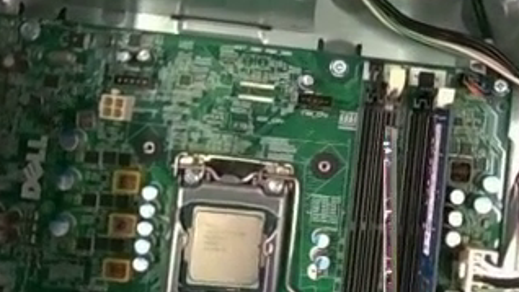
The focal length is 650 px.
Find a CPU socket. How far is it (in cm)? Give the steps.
Location: (235, 204)
Edge pixels: (173, 237), (289, 247)
Size in pixels = sqrt((289 - 173)^2 + (247 - 237)^2) = 116 px
Actual size: about 4.8 cm
Depth = focal length * actual size / size in pixels = 650 * 4.8 / 116 = 26.9 cm
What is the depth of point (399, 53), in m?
0.295
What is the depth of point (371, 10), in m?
0.295
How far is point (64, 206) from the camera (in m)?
0.270
